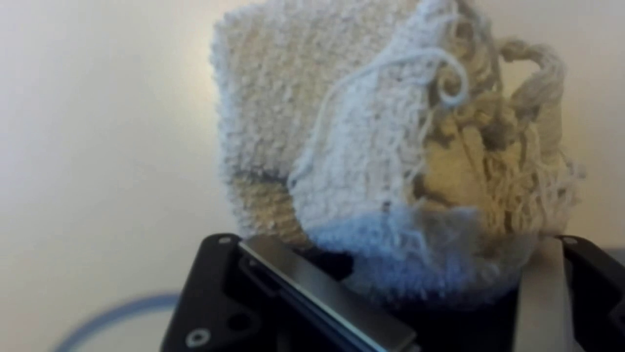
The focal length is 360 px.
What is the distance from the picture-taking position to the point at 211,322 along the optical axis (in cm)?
7.8

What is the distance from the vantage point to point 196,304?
0.276ft

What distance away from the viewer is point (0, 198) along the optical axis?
6.47 inches

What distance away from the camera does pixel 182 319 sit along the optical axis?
8.0 cm

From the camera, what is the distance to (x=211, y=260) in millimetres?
100

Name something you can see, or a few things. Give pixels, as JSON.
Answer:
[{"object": "white towel", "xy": [368, 142]}]

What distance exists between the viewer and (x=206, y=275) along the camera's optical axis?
0.307 feet

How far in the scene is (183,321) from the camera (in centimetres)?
7.9

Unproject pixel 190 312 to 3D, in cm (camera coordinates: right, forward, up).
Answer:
(-2.8, 8.2, -3.1)

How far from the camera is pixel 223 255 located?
0.335 feet
